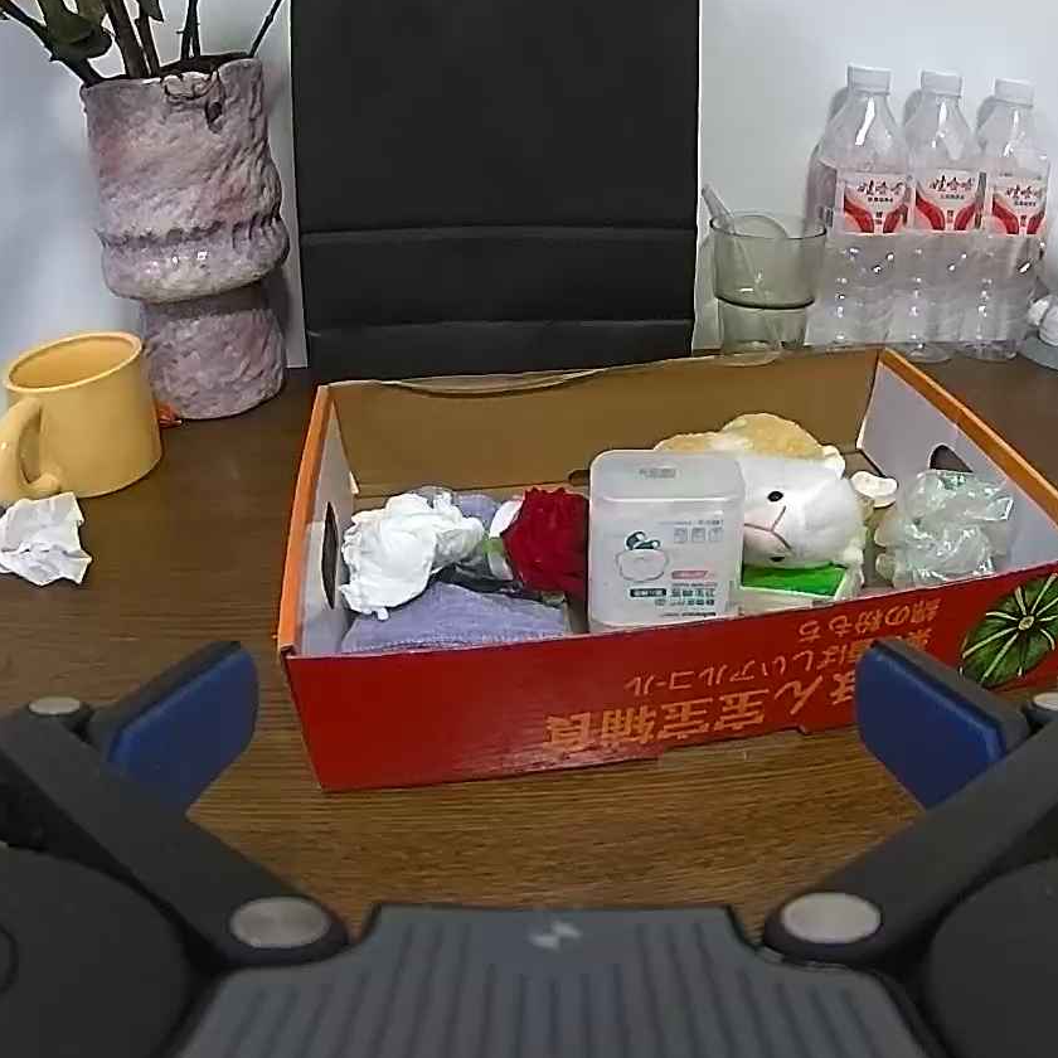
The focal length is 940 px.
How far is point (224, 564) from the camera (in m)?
0.473
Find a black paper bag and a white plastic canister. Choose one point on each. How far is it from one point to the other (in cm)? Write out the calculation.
Black paper bag: at (496, 127), depth: about 56.3 cm
White plastic canister: at (663, 537), depth: about 37.5 cm
Difference in the image plane: about 24.1 cm
Depth difference = 56.3 - 37.5 = 18.8 cm
Straight-line distance = sqrt(difference in the image plane^2 + depth difference^2) = sqrt(24.1^2 + 18.8^2) = 30.6 cm
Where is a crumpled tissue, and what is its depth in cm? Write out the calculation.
Position in the image: (401, 549)
Edge pixels: (373, 509), (429, 584)
Span in the image = sqrt((429 - 373)^2 + (584 - 509)^2) = 94 px
Actual span: about 4.3 cm
Distance from the camera = focal length * actual span / span in the image = 940 * 4.3 / 94 = 43.0 cm
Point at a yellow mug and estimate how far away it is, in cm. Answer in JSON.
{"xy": [74, 416], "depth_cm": 51.1}
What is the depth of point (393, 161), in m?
0.567
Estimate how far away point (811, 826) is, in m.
0.314
